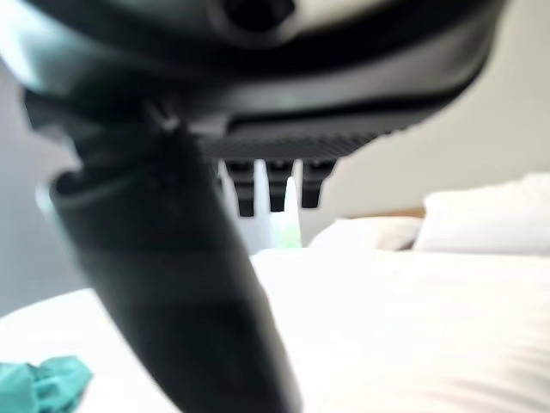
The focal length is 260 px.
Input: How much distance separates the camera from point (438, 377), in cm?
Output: 32.8
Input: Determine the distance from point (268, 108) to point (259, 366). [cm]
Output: 7.2
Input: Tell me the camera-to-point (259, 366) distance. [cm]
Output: 7.6
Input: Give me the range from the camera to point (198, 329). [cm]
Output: 7.0
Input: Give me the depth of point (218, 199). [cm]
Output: 6.8
